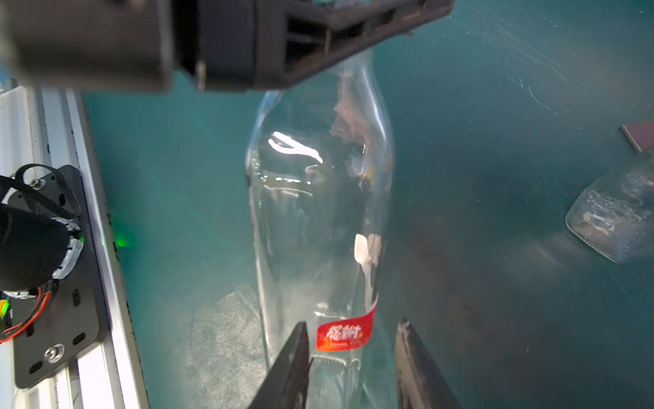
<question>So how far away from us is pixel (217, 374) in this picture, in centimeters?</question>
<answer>24.0</answer>
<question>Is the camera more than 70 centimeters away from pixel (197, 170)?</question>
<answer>No</answer>
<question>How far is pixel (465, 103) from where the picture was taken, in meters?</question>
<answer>0.302</answer>
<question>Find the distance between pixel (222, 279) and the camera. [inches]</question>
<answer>10.5</answer>
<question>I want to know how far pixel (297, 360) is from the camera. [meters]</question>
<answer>0.080</answer>
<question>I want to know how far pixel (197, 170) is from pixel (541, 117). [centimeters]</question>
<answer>39.7</answer>
